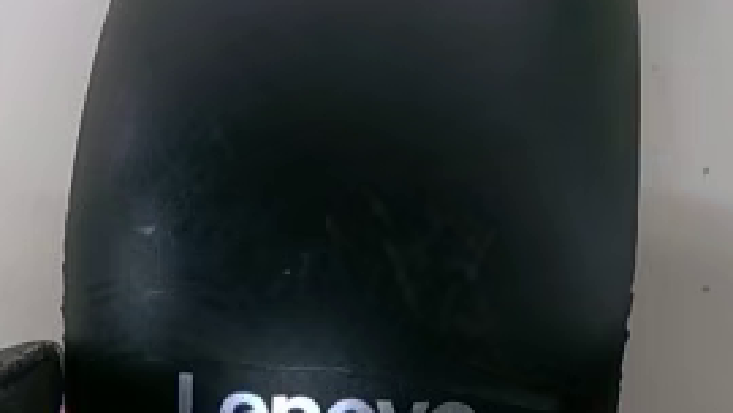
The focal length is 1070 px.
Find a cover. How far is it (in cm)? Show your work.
Location: (354, 224)
Edge pixels: (67, 225), (637, 244)
Apparent size = sqrt((637 - 67)**2 + (244 - 225)**2) = 570 px
Physical size ~ 5.4 cm
Depth = focal length * physical size / apparent size = 1070 * 5.4 / 570 = 10.1 cm
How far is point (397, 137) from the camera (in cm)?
9.5
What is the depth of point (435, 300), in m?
0.090
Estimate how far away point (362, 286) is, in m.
0.091
